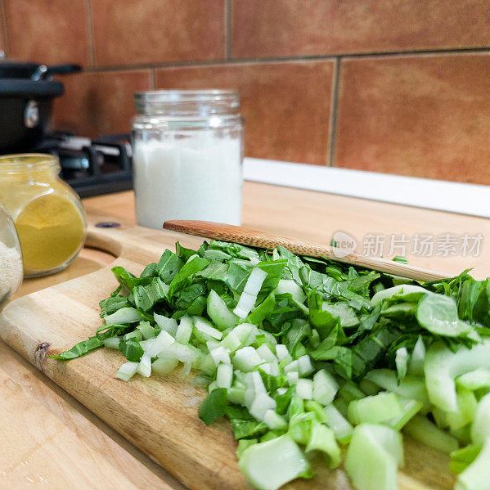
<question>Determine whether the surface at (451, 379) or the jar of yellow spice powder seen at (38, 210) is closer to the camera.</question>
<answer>The surface at (451, 379)</answer>
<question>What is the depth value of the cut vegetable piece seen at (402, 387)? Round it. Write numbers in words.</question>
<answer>Thirty-four centimetres</answer>
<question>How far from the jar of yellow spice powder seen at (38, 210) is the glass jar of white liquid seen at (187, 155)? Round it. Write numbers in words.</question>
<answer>Fourteen centimetres</answer>
